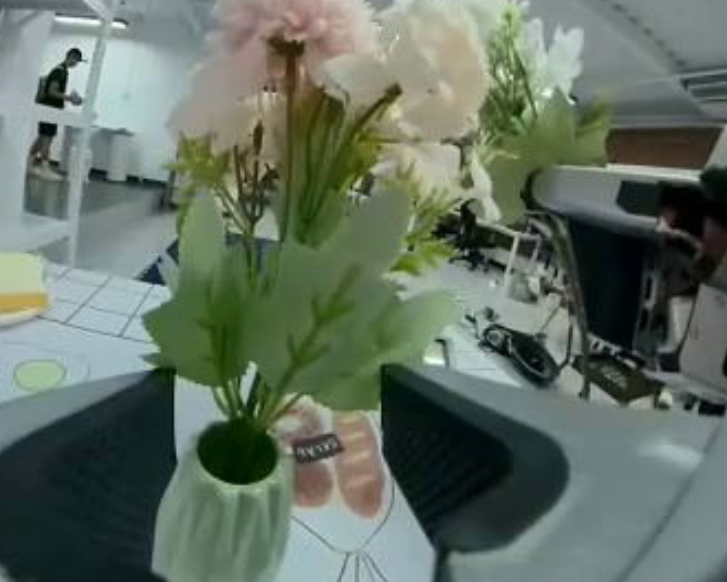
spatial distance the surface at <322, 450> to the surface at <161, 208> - 187.6 in.
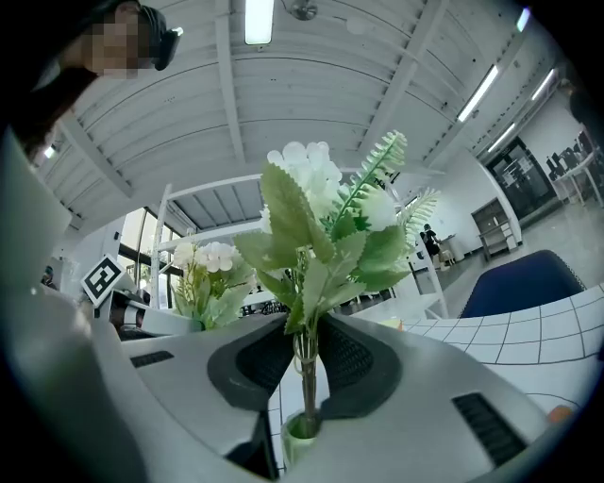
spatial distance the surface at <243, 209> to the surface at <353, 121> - 77.6 in.
